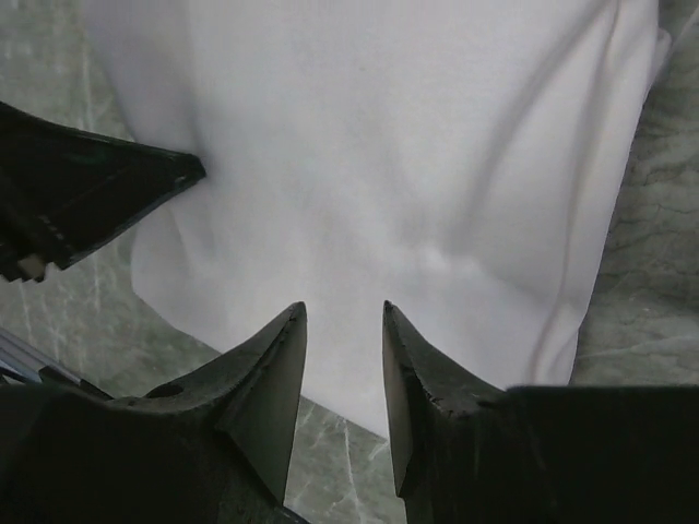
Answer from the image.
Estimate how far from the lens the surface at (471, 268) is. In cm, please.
17.7 cm

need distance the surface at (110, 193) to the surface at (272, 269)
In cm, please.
8.7 cm

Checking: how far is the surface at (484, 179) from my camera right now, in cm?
16.6 cm

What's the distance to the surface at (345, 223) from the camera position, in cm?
20.2 cm

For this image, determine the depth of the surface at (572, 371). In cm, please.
18.2 cm

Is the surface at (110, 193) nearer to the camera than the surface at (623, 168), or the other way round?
The surface at (623, 168)

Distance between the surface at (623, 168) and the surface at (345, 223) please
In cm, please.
11.2 cm

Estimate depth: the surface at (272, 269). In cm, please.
23.7 cm

